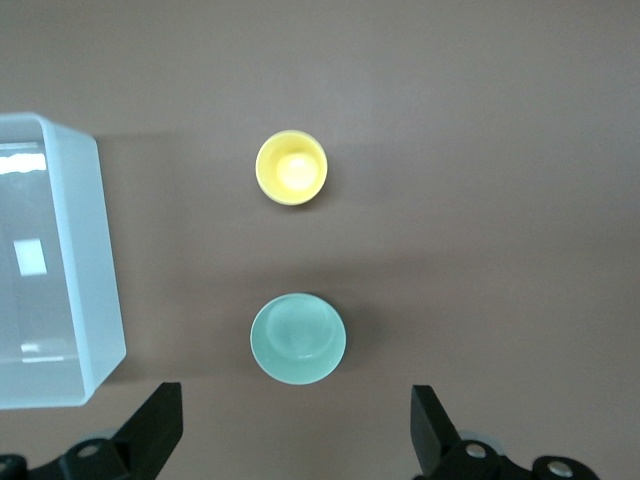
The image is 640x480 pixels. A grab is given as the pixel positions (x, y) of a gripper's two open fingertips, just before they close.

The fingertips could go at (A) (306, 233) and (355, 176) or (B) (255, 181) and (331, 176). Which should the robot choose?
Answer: B

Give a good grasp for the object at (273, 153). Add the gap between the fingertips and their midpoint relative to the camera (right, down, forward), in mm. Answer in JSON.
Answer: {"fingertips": [[283, 207], [302, 131]], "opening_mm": 90, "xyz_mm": [-35, -87, 451]}

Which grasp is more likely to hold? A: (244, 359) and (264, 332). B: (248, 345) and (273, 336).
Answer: B

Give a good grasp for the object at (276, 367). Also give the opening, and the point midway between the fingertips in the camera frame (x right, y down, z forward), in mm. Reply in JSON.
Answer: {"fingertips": [[325, 340], [351, 344]], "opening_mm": 35, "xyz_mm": [20, 131, 518]}

